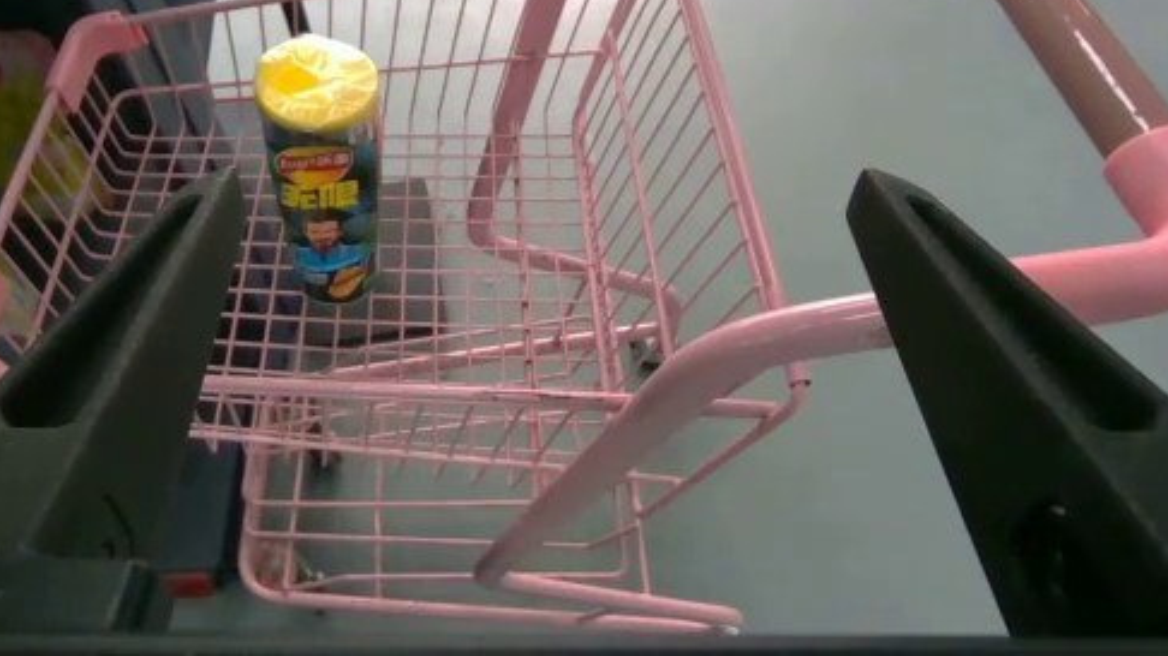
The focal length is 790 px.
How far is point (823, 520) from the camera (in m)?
1.04
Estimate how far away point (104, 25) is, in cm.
57.8
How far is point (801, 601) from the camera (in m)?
0.99
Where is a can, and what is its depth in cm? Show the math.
Position in the image: (318, 75)
Edges: (269, 170), (377, 168)
Span in the image = √((377 − 269)² + (170 − 168)²) = 108 px
Actual span ≈ 6.2 cm
Distance from the camera = focal length × actual span ÷ span in the image = 790 × 6.2 ÷ 108 = 45.4 cm
